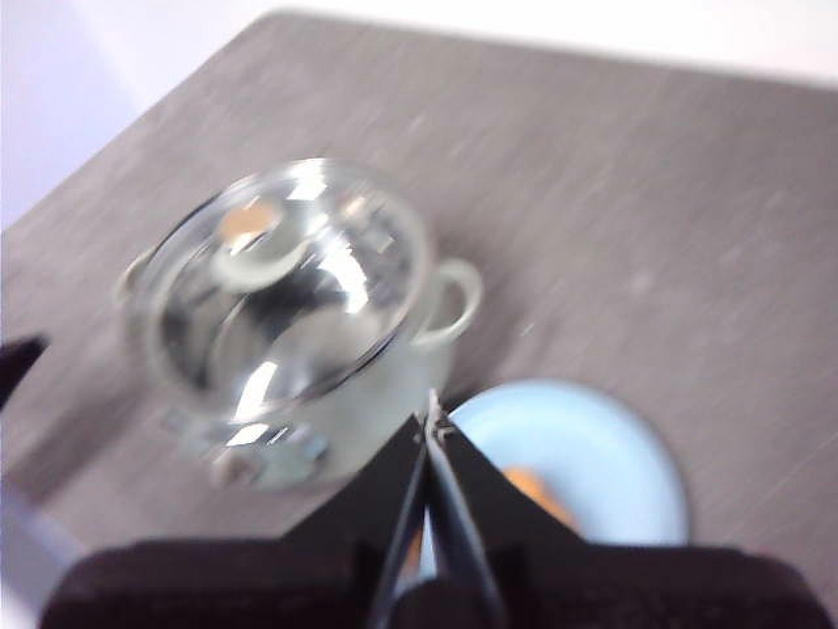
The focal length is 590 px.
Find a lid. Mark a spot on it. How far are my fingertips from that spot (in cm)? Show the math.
Where the fingertips would meet: at (428, 426), depth ≈ 13.4 cm
Lid: at (257, 337), depth ≈ 56.0 cm
Ahead = object depth - fingertip depth = 56.0 - 13.4 = 42.6 cm
Right of the fingertips ≈ -16.3 cm
Down from the fingertips ≈ -0.2 cm
Total distance = √(ahead² + right² + down²) = √(42.6² + (-16.3)² + (-0.2)²) = 45.6 cm
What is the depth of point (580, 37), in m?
0.783
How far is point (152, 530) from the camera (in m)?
0.497
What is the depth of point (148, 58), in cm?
134.7
